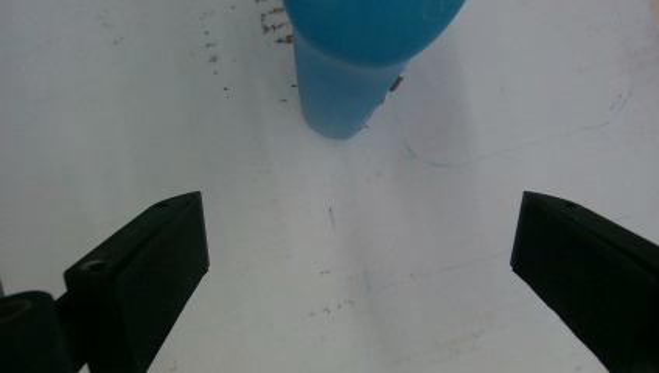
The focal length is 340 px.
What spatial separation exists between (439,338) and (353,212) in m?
0.114

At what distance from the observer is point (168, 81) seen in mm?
238

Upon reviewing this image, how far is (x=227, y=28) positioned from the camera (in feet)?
0.781

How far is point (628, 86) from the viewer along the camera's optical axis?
249mm

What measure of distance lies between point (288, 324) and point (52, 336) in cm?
20.9

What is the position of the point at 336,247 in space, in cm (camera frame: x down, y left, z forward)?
(4.5, -0.5, 24.5)

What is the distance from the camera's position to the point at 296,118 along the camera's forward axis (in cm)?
24.1

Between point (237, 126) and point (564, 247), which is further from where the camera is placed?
point (237, 126)

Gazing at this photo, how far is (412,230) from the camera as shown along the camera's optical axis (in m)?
0.247

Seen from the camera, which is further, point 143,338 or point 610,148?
point 610,148

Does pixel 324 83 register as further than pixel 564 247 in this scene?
Yes

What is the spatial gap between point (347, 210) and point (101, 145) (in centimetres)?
18.0

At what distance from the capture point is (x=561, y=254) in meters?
0.079

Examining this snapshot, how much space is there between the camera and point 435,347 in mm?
249

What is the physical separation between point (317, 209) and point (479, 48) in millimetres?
165

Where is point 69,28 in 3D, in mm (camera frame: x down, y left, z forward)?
(-110, 182, 235)

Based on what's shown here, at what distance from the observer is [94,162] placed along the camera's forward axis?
23.8 cm
